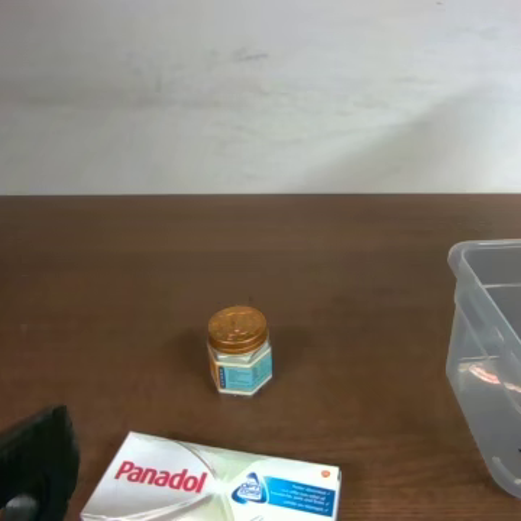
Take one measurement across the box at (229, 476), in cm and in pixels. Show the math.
True size ≈ 12.2 cm
Edges: (103, 476), (339, 476)
Size in pixels = 339 - 103 = 236 px
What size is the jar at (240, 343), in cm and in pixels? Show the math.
True size ≈ 6.0 cm
Edges: (240, 306), (240, 394)
Size in pixels = 394 - 306 = 88 px
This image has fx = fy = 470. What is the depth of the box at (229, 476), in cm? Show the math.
Distance = focal length · true size / size in pixels = 470 · 12.2 / 236 = 24.3 cm
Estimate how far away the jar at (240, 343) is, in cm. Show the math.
Distance = focal length · true size / size in pixels = 470 · 6.0 / 88 = 32.0 cm
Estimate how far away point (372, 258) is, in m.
0.487
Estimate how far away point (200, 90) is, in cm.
56.3
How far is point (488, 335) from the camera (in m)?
0.273
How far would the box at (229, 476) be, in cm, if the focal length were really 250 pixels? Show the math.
Distance = focal length · true size / size in pixels = 250 · 12.2 / 236 = 12.9 cm
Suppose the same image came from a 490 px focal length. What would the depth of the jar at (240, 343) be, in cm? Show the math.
Distance = focal length · true size / size in pixels = 490 · 6.0 / 88 = 33.4 cm
